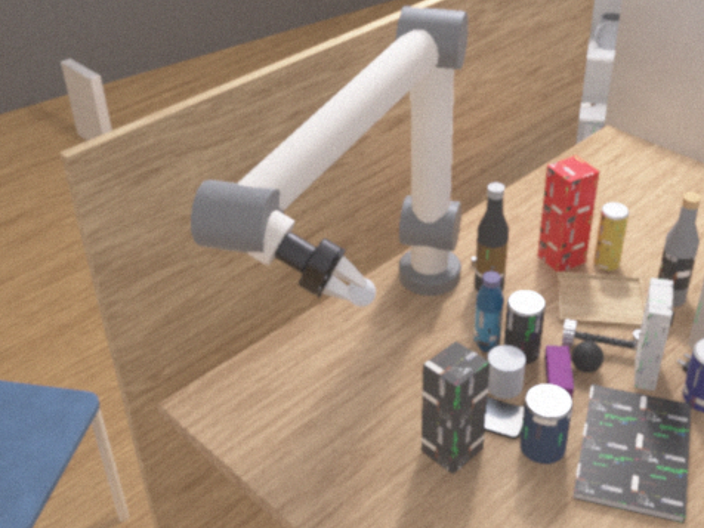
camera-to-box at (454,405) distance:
1.39 m.
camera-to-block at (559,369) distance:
1.61 m.
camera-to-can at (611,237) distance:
1.82 m.
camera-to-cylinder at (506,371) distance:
1.57 m.
